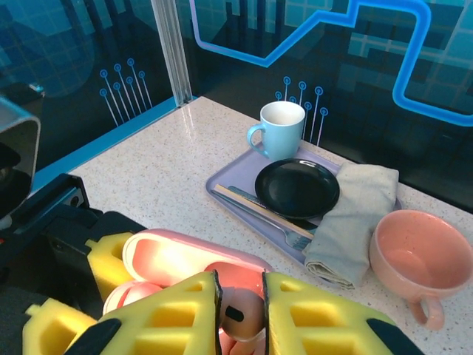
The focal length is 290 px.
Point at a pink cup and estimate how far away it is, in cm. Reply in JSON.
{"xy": [421, 255], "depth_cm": 41.8}
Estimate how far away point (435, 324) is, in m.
0.315
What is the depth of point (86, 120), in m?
0.681
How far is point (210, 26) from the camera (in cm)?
65.6
